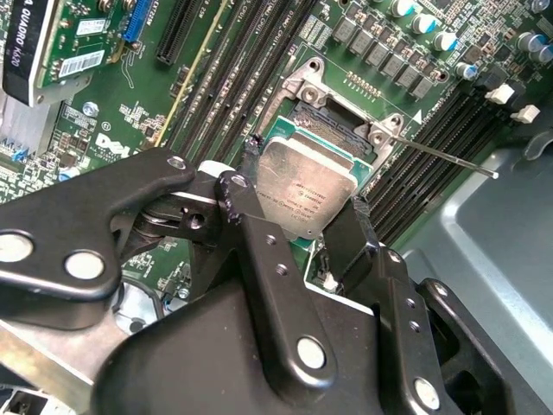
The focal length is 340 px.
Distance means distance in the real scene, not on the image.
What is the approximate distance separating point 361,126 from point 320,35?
0.05 m

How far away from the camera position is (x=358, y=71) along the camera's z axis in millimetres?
180

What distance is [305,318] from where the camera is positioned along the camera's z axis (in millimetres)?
71

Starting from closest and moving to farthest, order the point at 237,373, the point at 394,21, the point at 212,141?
1. the point at 237,373
2. the point at 394,21
3. the point at 212,141

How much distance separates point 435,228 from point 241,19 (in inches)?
6.62

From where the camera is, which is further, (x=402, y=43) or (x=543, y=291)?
(x=402, y=43)

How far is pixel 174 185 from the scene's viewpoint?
0.330 ft

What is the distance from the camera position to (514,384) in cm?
8.8

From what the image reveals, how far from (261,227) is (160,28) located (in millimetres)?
132

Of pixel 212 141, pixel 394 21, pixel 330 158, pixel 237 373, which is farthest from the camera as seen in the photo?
pixel 212 141

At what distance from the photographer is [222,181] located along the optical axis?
0.12 m

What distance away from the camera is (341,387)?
6.8 cm

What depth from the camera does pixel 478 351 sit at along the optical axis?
96 millimetres

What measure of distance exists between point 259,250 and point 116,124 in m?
0.15

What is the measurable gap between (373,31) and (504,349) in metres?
0.16

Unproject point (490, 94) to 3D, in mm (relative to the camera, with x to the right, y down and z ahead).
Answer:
(110, -57, 173)

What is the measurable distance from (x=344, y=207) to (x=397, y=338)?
0.243 feet

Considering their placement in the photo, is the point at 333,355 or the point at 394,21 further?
the point at 394,21

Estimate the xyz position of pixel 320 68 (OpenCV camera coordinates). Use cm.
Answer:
(2.3, -7.1, 17.8)

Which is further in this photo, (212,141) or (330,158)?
(212,141)

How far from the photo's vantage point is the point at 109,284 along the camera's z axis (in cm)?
6.1

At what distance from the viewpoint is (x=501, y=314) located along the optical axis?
158mm

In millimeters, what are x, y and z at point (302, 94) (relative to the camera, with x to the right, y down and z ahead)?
(14, -59, 180)
